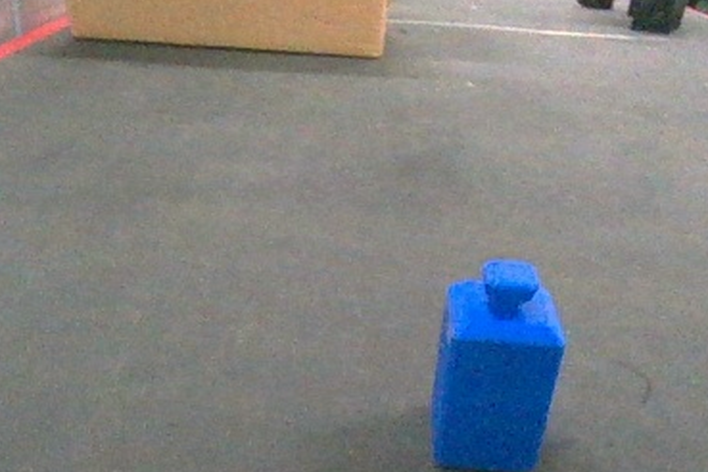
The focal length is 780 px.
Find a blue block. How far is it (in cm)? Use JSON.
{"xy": [497, 369], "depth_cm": 31.5}
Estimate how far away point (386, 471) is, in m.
0.34
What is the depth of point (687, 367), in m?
0.43
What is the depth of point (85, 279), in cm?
49.0
